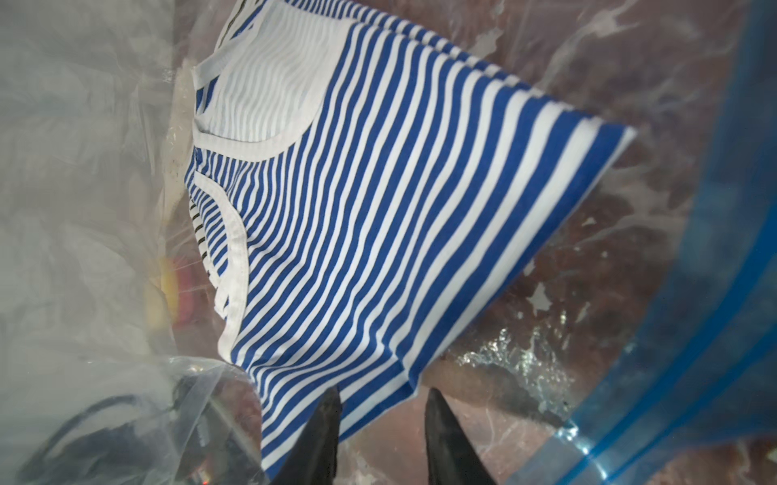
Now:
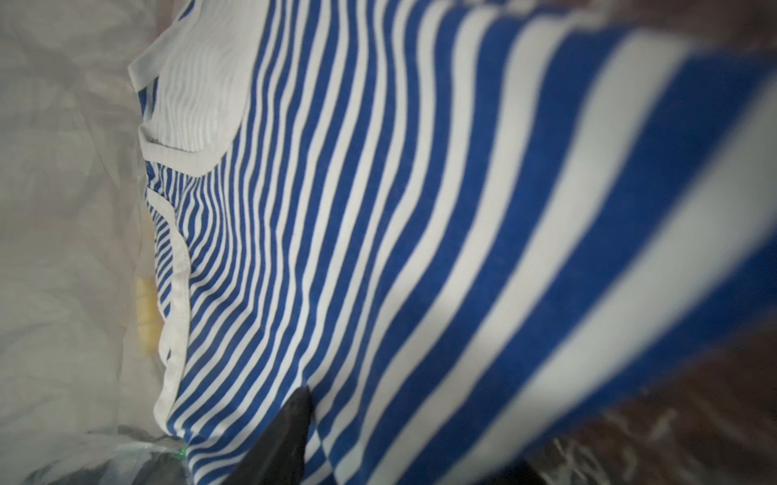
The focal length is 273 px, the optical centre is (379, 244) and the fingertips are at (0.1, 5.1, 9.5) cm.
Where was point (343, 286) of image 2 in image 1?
[390, 233]
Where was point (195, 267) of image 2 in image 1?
[250, 234]
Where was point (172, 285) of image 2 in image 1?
[228, 247]
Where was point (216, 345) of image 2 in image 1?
[273, 291]
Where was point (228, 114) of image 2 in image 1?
[299, 114]
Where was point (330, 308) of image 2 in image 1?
[382, 248]
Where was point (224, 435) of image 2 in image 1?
[284, 354]
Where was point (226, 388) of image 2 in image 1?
[283, 321]
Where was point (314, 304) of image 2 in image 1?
[368, 247]
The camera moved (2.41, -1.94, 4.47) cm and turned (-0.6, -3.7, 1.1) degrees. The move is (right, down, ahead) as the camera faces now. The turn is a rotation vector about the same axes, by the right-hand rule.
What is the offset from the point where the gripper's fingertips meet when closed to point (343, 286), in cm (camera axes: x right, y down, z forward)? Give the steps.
Same point in image 1: (390, 233)
Lens distortion: small
With the camera's turn undone = (390, 233) rotated by (0.6, 3.7, -1.1) degrees = (407, 230)
Parallax in x = 407 - 343 = 64 px
Pixels from centre = 407 - 379 = 28 px
Depth = (focal length * move right - pixels from centre * move ahead) / parallax = (273 * 2.41 - 28 * 4.47) / 64 = (657.93 - 125.16) / 64 = 532.77 / 64 = 8.3 cm
Right of the camera = (x - centre x) * depth / focal length = (343 - 379) * 8.3 / 273 = -1.1 cm
Down from the camera = (y - centre y) * depth / focal length = (286 - 244) * 8.3 / 273 = 1.3 cm
Offset = (right, down, depth) - fingertips = (-1.1, 1.3, 8.3) - (0.1, 5.1, 9.5) = (-1.2, -3.8, -1.2) cm
Would closing now pinch that exact spot? no
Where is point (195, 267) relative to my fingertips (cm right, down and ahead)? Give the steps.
Same point in image 1: (250, 234)
Lens distortion: small
With the camera's turn undone = (250, 234) rotated by (0.6, 3.7, -1.1) degrees = (271, 234)
Parallax in x = 271 - 195 = 76 px
Pixels from centre = 271 - 379 = -108 px
Depth = (focal length * move right - pixels from centre * move ahead) / parallax = (273 * 2.41 - (-108) * 4.47) / 76 = (657.93 - (-482.76)) / 76 = 1140.69 / 76 = 15.0 cm
Right of the camera = (x - centre x) * depth / focal length = (195 - 379) * 15.0 / 273 = -10.1 cm
Down from the camera = (y - centre y) * depth / focal length = (267 - 244) * 15.0 / 273 = 1.3 cm
Offset = (right, down, depth) - fingertips = (-10.1, 1.3, 15.0) - (0.1, 5.1, 9.5) = (-10.2, -3.8, 5.5) cm
Would closing now pinch that exact spot? no
